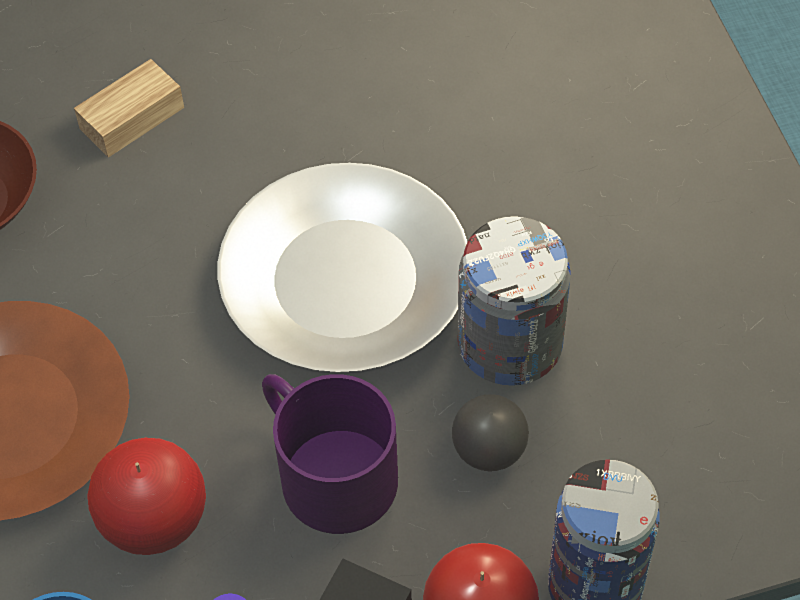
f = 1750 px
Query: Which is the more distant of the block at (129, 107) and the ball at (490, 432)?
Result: the block
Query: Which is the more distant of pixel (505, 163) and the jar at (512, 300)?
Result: pixel (505, 163)
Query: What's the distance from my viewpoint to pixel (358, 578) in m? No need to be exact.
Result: around 1.2 m
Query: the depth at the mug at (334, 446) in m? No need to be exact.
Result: around 1.3 m
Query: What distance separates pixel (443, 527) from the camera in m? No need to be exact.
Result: around 1.3 m
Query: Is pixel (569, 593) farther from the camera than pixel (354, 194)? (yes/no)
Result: no
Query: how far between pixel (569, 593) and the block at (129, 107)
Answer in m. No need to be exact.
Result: around 0.6 m
